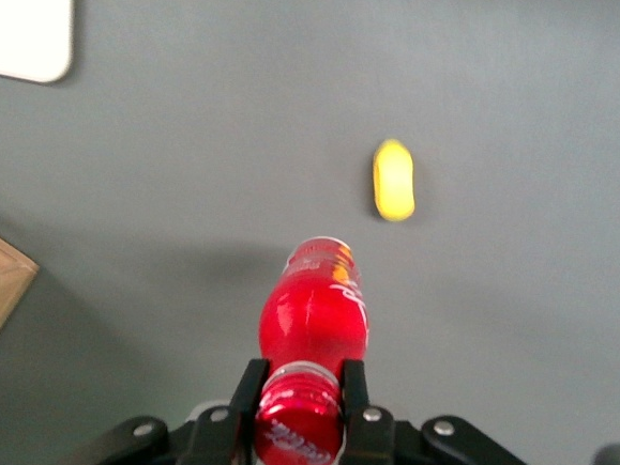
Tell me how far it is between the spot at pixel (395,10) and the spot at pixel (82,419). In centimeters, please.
66.5 cm.
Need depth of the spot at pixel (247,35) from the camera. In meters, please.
0.462 m.
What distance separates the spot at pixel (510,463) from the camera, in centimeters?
8.5 cm.
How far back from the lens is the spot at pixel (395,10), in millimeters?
450 mm.
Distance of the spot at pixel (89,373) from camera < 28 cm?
No.
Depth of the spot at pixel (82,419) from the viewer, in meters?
0.579 m.
